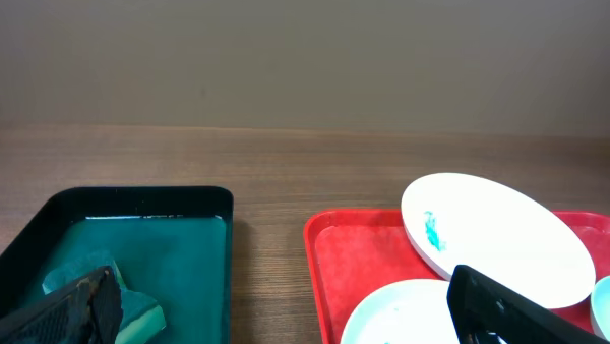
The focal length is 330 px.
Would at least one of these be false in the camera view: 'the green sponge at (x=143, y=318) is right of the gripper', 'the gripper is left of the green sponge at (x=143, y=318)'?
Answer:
yes
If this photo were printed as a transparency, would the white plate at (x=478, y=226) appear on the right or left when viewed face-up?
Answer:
right
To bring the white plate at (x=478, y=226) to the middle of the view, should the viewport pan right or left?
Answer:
right
